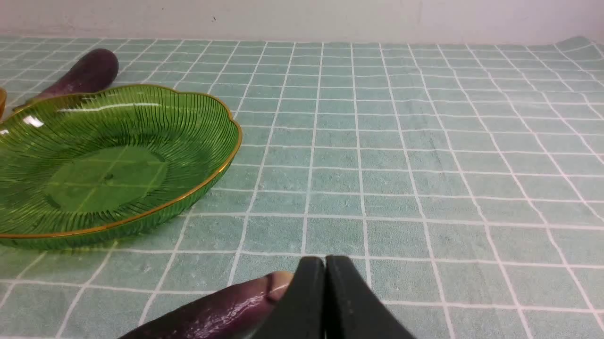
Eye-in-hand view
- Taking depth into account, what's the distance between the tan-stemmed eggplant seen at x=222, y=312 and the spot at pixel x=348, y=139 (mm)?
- About 268 mm apart.
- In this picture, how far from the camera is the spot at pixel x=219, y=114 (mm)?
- That's 440 mm.
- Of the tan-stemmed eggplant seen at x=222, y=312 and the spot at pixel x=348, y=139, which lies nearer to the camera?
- Going with the tan-stemmed eggplant seen at x=222, y=312.
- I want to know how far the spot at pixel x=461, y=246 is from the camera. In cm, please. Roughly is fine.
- It's roughly 33 cm from the lens.
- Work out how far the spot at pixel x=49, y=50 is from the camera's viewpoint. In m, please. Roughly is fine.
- I'd say 0.71 m.
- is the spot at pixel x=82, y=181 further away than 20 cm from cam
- Yes.
